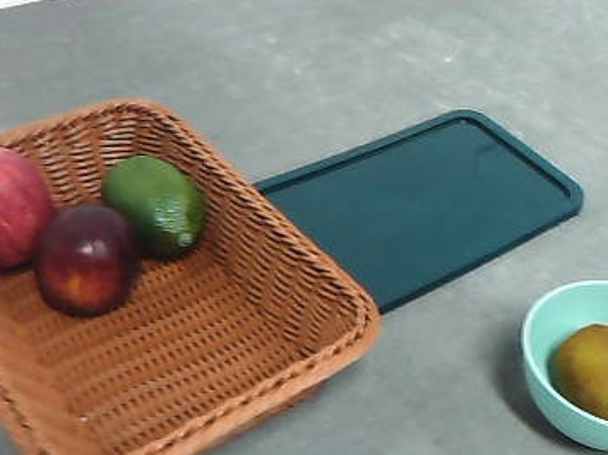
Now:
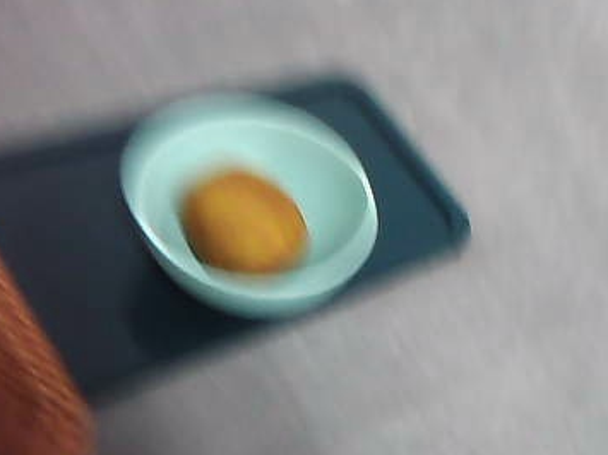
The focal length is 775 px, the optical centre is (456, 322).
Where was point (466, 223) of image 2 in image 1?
[580, 190]
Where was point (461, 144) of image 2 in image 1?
[562, 143]
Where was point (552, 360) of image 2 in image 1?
out of view
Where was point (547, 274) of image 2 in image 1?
out of view
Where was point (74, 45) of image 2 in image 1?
[280, 120]
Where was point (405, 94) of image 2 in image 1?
[512, 117]
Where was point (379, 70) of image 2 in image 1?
[489, 105]
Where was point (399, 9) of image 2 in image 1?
[494, 64]
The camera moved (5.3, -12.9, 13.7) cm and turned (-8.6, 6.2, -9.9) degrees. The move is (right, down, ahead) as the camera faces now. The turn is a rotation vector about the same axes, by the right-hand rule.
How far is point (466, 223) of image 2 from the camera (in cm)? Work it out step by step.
Same point in image 1: (580, 190)
Lens distortion: small
Corrected for the turn = (580, 190) rotated by (8.6, -6.2, 9.9) degrees = (530, 86)
Parallax in y = 86 - 223 = -137 px
Pixels from centre = 86 - 322 = -236 px
Depth = (focal length · move down - pixels from centre · move ahead) / parallax = (775 · (-12.9) - (-236) · 13.7) / (-137) = (-9997.5 - (-3233.2)) / (-137) = -6764.3 / (-137) = 49.4 cm
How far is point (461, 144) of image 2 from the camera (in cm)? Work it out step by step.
Same point in image 1: (562, 143)
Lens distortion: small
Corrected for the turn = (562, 143) rotated by (8.6, -6.2, 9.9) degrees = (521, 33)
Parallax in y = 33 - 144 = -111 px
Pixels from centre = 33 - 322 = -289 px
Depth = (focal length · move down - pixels from centre · move ahead) / parallax = (775 · (-12.9) - (-289) · 13.7) / (-111) = (-9997.5 - (-3959.3)) / (-111) = -6038.2 / (-111) = 54.4 cm
